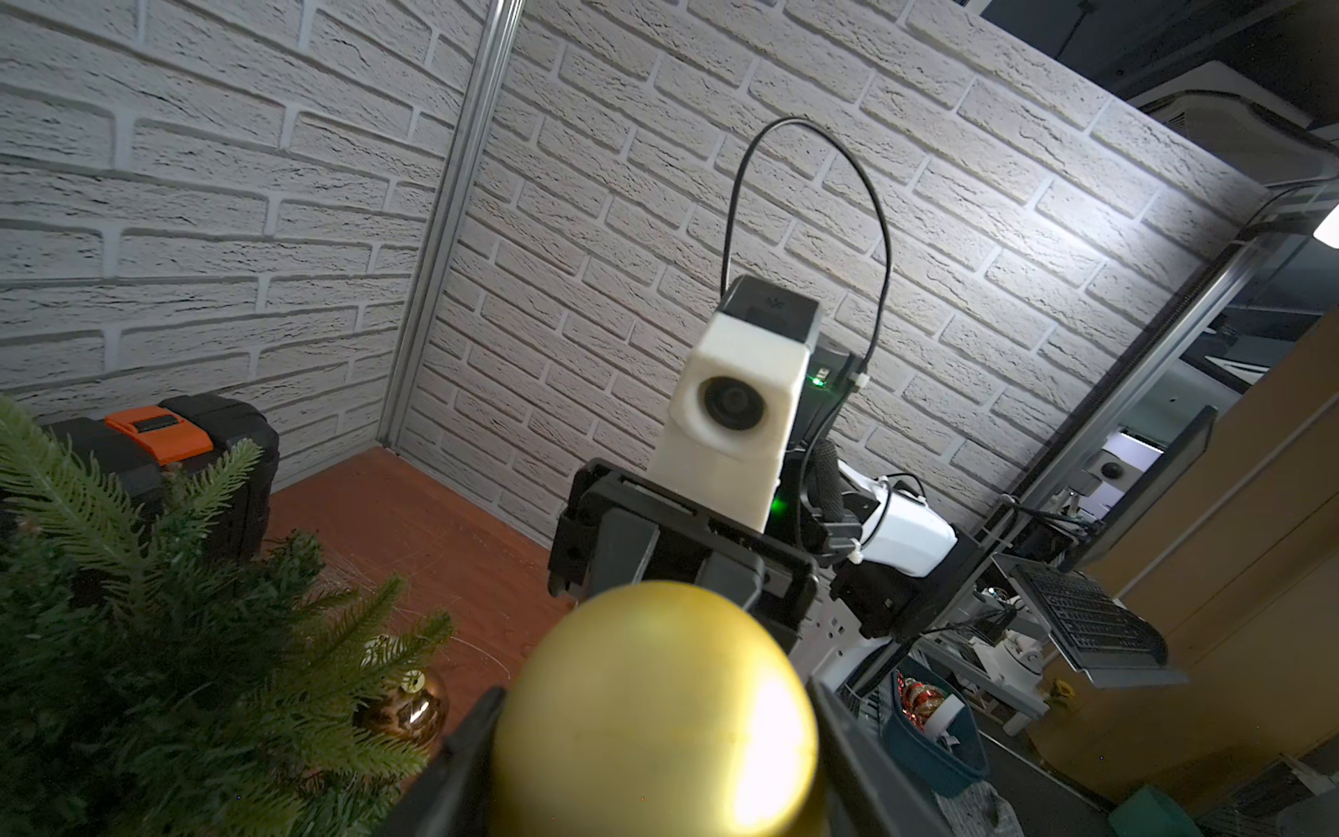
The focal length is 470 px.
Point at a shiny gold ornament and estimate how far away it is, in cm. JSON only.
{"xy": [657, 730], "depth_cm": 7.3}
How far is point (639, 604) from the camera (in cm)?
9.1
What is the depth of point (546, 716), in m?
0.078
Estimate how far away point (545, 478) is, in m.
0.919
